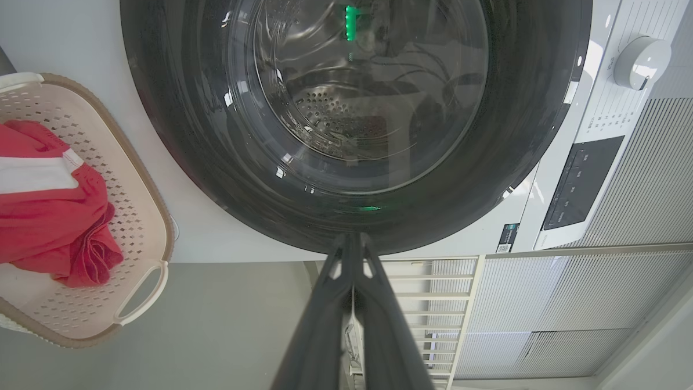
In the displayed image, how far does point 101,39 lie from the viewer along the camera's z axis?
0.308 m

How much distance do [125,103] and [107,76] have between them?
0.111ft

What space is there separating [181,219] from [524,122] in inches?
19.13

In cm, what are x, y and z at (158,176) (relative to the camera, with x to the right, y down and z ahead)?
(-27.0, -2.6, 40.8)

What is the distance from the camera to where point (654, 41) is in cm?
26.5

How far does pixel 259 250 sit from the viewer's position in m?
0.486

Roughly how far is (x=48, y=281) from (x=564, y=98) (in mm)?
637

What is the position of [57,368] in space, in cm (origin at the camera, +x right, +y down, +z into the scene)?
(-44.6, 26.8, 41.7)

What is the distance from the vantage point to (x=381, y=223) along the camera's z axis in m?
0.387

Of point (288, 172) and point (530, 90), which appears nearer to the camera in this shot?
point (530, 90)

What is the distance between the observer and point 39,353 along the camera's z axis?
0.395 meters

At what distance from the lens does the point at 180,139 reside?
32.9cm

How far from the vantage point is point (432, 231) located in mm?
373

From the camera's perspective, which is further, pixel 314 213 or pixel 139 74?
pixel 314 213

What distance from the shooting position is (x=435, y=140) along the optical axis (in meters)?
0.360

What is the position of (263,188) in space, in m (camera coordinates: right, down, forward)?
(-0.110, -0.008, 0.382)

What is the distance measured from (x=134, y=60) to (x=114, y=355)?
54.6cm

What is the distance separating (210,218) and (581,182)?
0.545m

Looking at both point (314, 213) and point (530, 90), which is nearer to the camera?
point (530, 90)

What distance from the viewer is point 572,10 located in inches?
8.66

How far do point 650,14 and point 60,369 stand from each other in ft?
2.930
